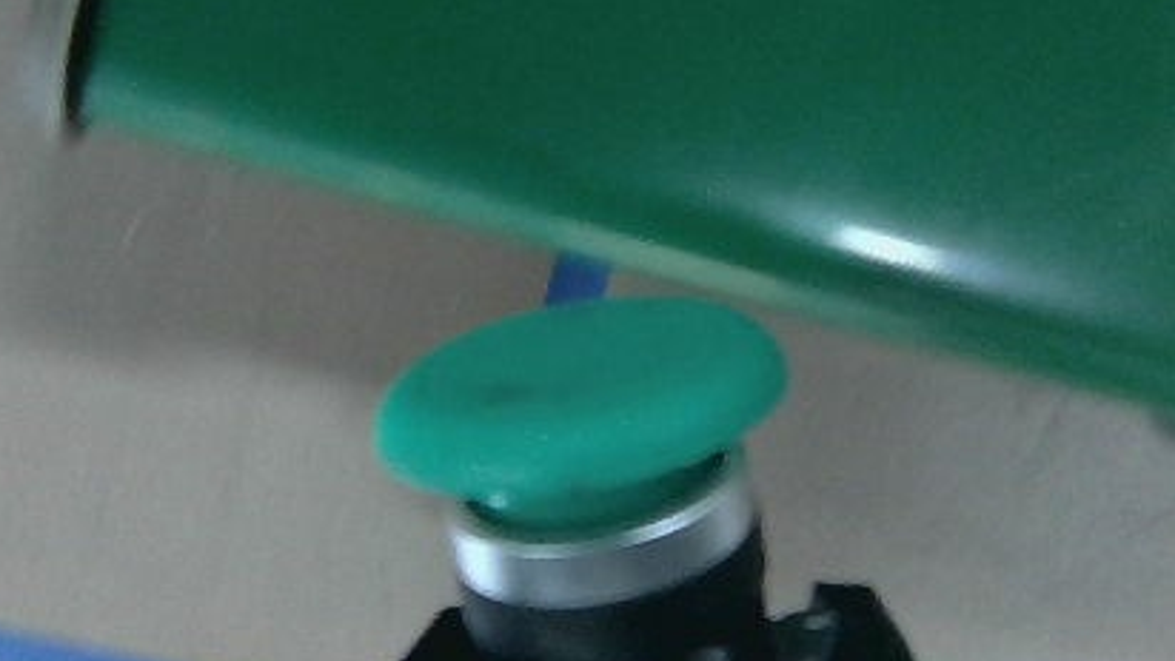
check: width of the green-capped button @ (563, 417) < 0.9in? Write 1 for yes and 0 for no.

0

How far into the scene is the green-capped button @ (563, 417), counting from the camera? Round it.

Roughly 0.11m from the viewpoint.

